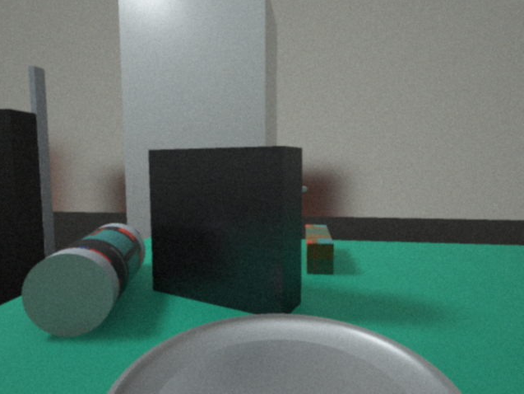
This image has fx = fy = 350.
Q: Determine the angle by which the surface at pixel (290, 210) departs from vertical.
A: 0°
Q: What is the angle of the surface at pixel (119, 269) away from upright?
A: 17°
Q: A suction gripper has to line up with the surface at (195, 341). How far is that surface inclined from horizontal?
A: 28°
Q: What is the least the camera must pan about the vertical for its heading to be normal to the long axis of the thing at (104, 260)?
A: 82°
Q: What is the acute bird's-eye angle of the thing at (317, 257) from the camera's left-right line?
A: 84°
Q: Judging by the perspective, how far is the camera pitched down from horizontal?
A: 5°
